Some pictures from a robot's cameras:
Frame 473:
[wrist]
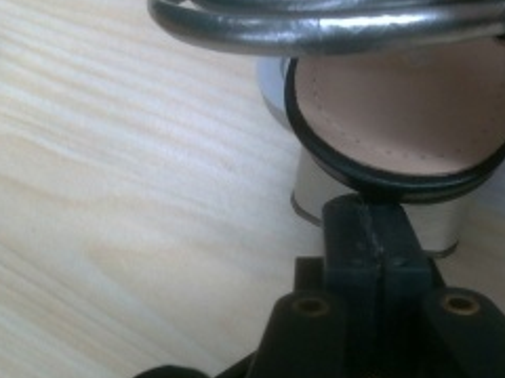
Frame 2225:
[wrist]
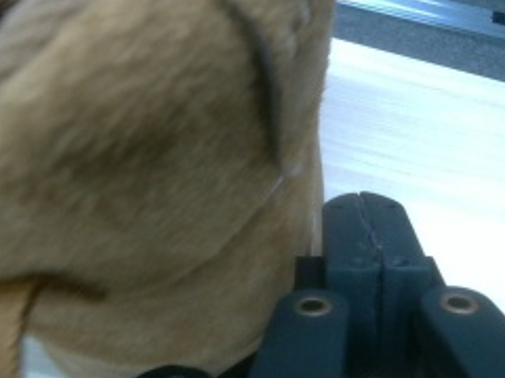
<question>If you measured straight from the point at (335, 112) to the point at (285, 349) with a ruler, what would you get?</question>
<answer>342 mm</answer>
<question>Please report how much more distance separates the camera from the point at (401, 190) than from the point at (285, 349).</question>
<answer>301 mm</answer>
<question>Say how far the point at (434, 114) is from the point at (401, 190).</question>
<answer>79 mm</answer>
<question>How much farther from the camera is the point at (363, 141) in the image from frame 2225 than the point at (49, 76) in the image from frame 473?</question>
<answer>172 mm</answer>
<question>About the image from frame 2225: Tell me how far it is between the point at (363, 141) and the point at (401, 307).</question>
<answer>312 mm</answer>
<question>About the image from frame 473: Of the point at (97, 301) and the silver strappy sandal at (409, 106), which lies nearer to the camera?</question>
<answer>the silver strappy sandal at (409, 106)</answer>
